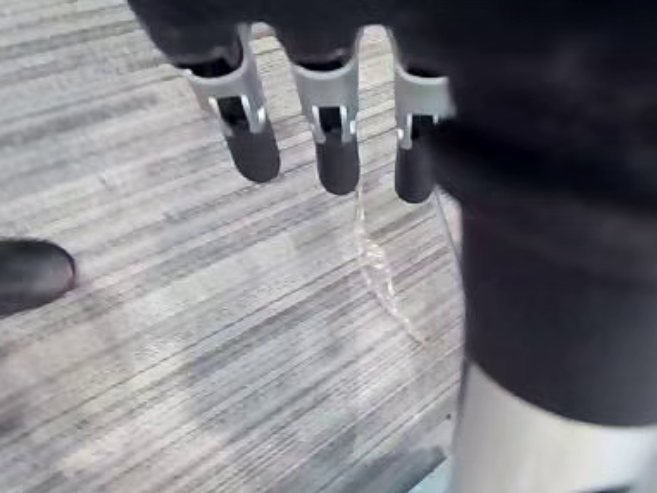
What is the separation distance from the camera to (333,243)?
25.27 inches

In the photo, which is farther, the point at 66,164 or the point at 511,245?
the point at 66,164

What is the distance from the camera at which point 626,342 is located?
58 mm

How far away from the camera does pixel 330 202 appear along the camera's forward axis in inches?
25.26

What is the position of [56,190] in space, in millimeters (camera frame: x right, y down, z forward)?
(-247, -50, 521)

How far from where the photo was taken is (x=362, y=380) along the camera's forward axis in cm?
65.1

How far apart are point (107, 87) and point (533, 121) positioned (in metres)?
0.56

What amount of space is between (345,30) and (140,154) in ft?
1.72

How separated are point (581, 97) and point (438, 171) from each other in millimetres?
20

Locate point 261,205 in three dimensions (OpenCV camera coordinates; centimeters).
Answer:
(-7.4, -4.5, 60.1)

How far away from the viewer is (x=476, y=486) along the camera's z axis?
8.6 cm

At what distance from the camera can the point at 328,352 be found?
24.84 inches

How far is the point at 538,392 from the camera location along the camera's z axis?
68 mm

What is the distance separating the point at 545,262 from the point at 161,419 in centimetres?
55.3

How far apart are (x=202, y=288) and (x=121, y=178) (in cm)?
13.1

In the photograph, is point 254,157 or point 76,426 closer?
point 254,157

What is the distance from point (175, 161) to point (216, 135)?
0.170 ft

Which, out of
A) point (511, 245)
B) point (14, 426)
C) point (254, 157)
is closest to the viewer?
point (511, 245)

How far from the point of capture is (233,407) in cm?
57.6

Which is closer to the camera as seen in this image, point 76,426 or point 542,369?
point 542,369

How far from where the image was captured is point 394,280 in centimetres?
67.8

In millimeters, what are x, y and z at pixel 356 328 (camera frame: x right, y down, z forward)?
(35, 103, 651)

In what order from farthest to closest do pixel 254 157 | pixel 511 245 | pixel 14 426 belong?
pixel 14 426 → pixel 254 157 → pixel 511 245
